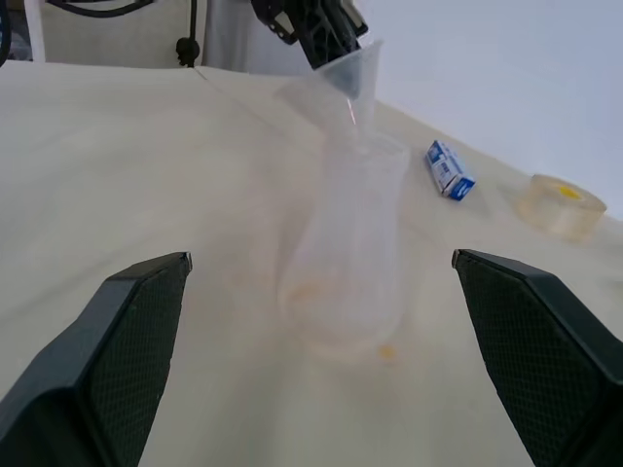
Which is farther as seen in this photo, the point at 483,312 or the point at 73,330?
the point at 483,312

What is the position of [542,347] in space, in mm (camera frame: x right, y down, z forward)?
(42, 20, 66)

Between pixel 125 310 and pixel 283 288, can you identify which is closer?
pixel 125 310

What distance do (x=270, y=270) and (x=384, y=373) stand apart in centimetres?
12.1

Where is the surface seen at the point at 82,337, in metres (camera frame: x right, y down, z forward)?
(-0.035, 0.017, 0.060)

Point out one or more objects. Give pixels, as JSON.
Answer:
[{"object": "bottle", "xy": [347, 253]}, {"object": "funnel", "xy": [343, 69]}]

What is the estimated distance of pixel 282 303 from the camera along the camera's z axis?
0.294 m

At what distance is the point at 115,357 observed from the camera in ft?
0.202

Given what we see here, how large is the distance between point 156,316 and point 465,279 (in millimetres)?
74

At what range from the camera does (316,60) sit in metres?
0.252

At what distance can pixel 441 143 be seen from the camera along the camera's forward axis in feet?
2.093

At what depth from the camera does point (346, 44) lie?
0.245 metres

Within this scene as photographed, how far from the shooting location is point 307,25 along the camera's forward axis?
0.242m

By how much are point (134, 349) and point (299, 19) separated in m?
0.236

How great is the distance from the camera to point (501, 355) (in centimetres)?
7.9

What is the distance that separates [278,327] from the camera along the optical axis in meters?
0.275
